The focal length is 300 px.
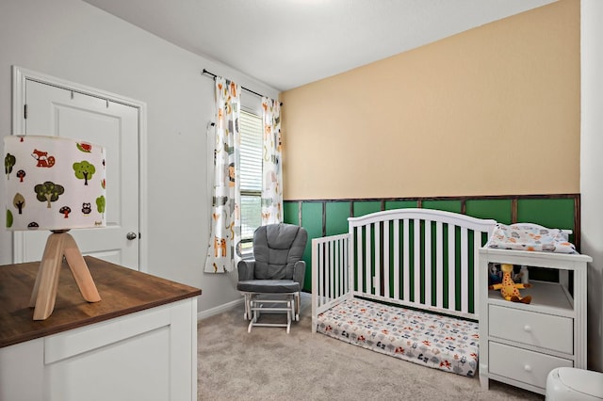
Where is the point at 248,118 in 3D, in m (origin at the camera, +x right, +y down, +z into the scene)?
(-0.65, -1.01, 3.63)

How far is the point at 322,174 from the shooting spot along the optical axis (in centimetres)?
361

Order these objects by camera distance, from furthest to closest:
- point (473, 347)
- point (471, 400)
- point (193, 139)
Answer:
point (193, 139) > point (473, 347) > point (471, 400)

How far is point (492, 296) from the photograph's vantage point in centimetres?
188

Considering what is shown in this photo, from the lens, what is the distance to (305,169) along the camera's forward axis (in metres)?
3.78

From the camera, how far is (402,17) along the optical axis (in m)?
2.42

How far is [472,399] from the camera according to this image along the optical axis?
175 cm

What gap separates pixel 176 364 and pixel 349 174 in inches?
109

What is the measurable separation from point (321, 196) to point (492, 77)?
2.03 meters

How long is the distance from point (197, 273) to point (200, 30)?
7.47ft

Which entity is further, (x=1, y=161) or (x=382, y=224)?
(x=382, y=224)

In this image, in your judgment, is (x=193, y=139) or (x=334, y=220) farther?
(x=334, y=220)

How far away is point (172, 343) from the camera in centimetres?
91

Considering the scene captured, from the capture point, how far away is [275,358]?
2223 millimetres

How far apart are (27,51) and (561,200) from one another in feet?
12.9

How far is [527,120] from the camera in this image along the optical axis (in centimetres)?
236

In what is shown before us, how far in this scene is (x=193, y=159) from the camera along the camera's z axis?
2.97 m

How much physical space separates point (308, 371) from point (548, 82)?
2813mm

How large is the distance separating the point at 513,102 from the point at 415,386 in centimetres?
229

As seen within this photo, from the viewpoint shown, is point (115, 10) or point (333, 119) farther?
point (333, 119)

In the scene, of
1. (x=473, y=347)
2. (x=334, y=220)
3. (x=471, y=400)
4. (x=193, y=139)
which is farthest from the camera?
(x=334, y=220)

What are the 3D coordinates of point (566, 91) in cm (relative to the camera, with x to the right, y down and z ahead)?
(198, -81, 220)

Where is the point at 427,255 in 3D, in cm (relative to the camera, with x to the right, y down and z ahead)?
(117, 51, 274)
